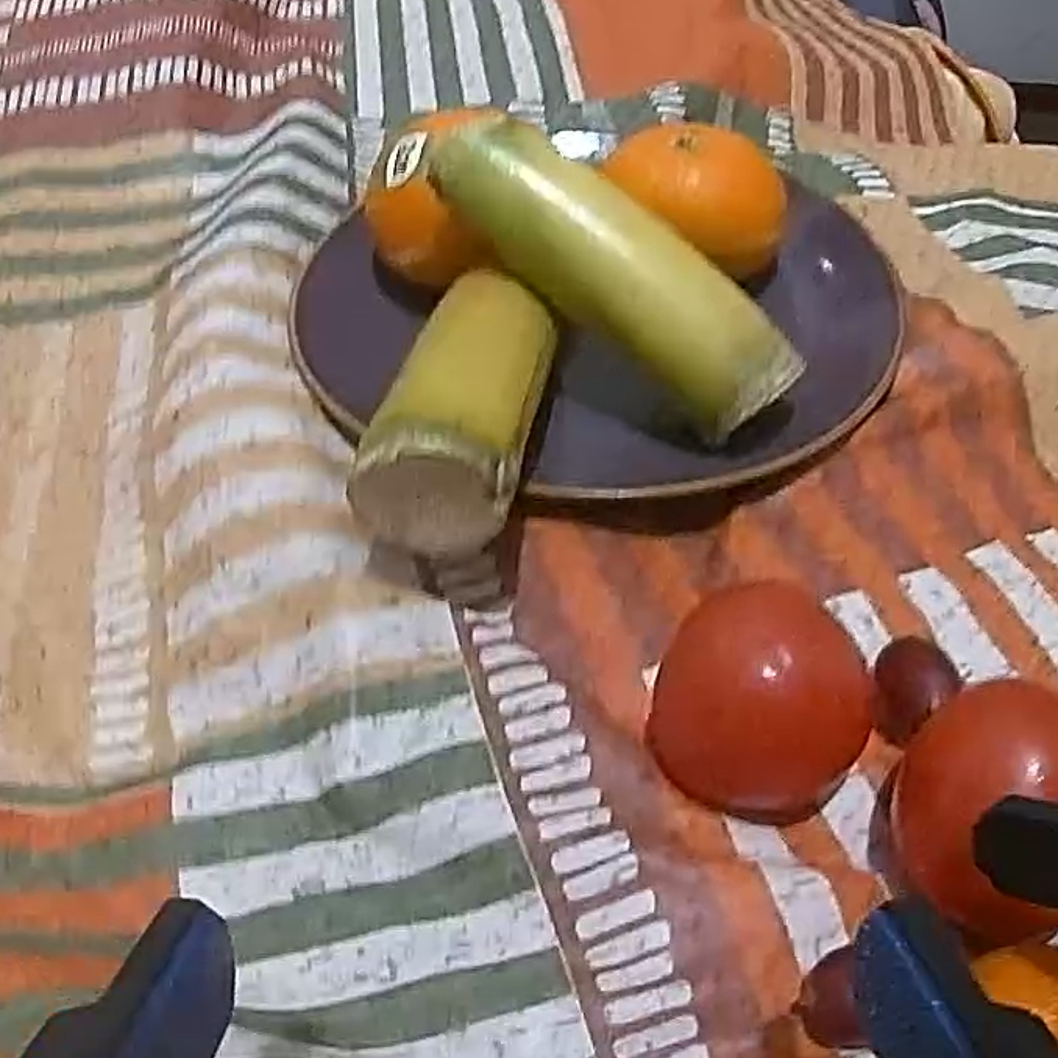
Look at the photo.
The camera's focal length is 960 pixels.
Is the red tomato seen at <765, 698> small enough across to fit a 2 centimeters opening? No
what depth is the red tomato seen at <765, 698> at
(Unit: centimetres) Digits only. 17.7
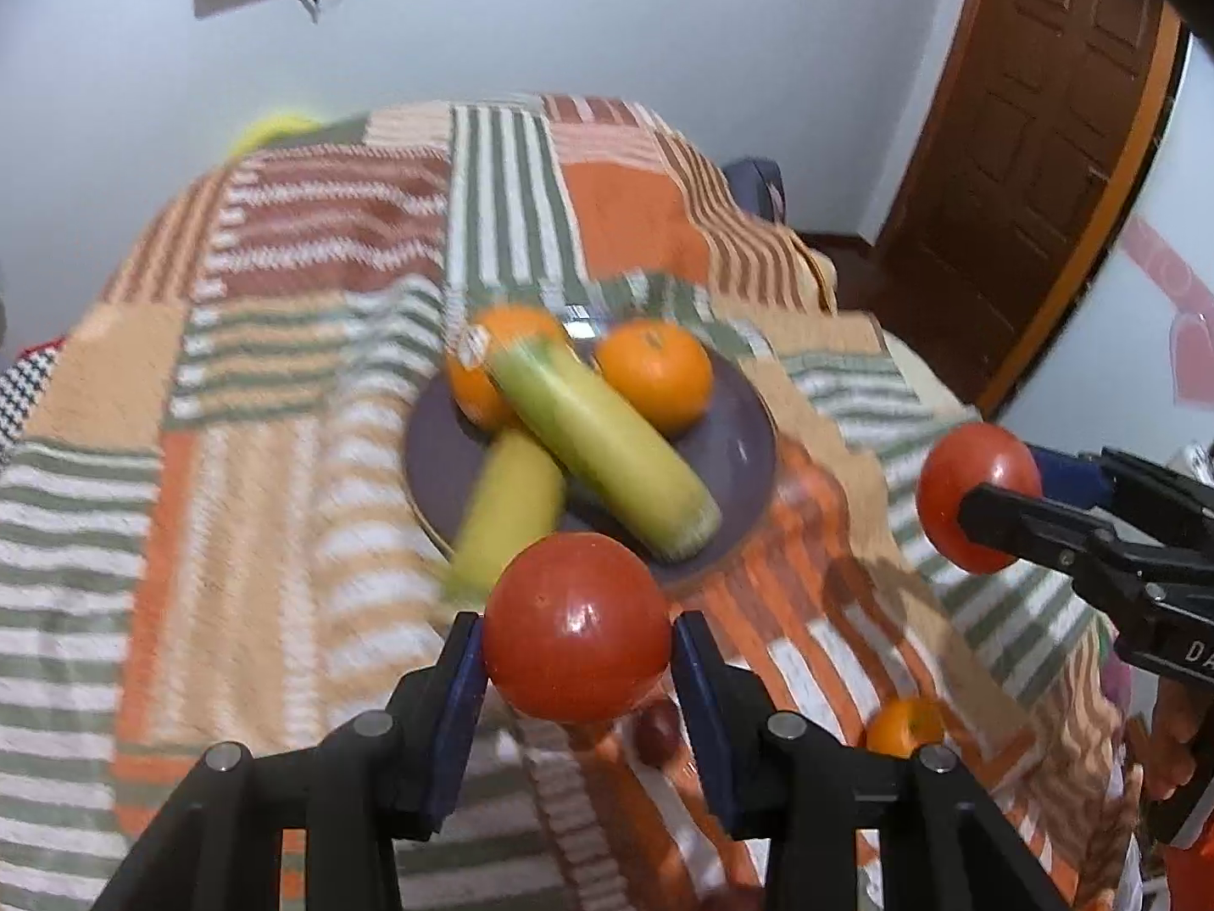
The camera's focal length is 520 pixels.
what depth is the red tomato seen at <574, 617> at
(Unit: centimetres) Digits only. 10.5
